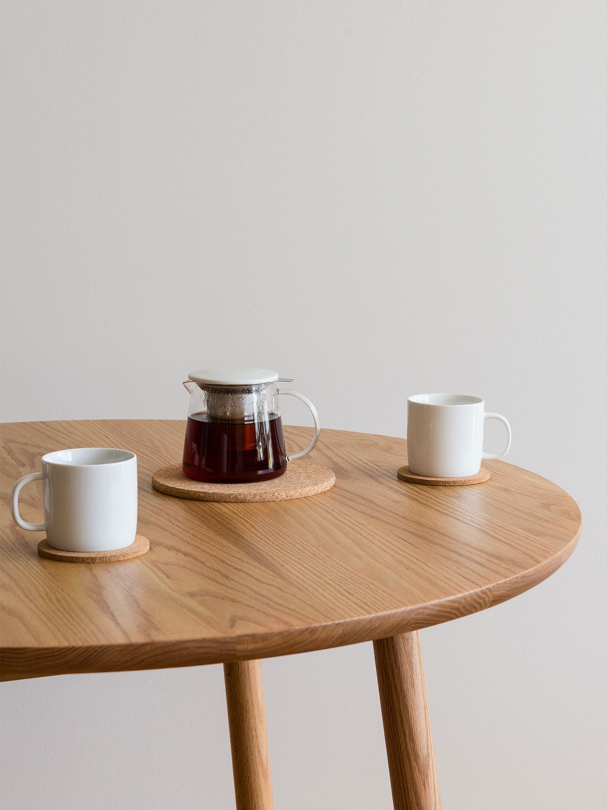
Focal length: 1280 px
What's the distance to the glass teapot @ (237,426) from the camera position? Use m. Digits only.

1.37

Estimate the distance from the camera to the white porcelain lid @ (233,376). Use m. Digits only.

1.37

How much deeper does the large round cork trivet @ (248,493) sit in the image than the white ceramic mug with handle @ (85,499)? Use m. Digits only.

0.19

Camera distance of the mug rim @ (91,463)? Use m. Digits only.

1.24

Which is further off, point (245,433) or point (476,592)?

point (245,433)

